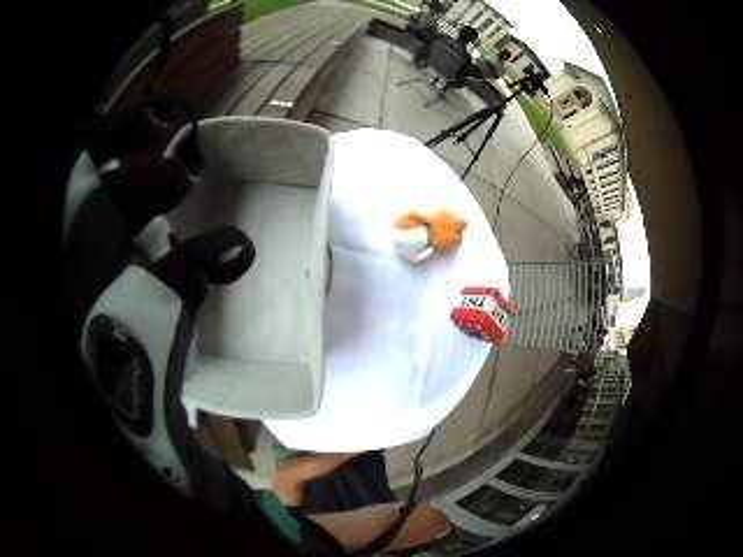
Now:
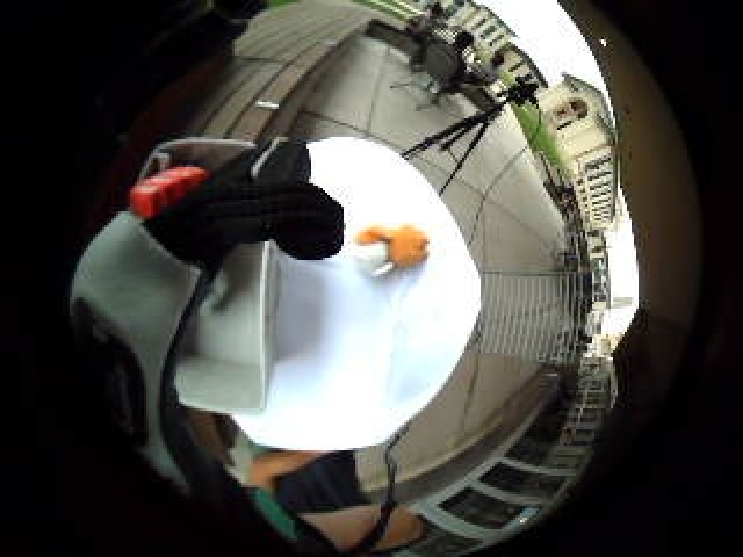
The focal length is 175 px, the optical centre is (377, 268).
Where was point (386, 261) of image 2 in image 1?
[427, 245]
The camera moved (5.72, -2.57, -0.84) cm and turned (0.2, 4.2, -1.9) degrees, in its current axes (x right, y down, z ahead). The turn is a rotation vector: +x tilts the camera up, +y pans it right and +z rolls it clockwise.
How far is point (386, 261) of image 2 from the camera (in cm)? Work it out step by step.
Same point in image 1: (427, 245)
Lens distortion: small
With the camera's turn undone = (427, 245) rotated by (-0.2, -4.2, 1.9) degrees = (414, 247)
Parallax in x = 414 - 386 = 28 px
Pixels from centre = 414 - 377 = 37 px
Depth = (focal length * move right - pixels from centre * move ahead) / parallax = (175 * 5.72 - 37 * (-0.84)) / 28 = (1001 - (-31.08)) / 28 = 1032.08 / 28 = 36.9 cm
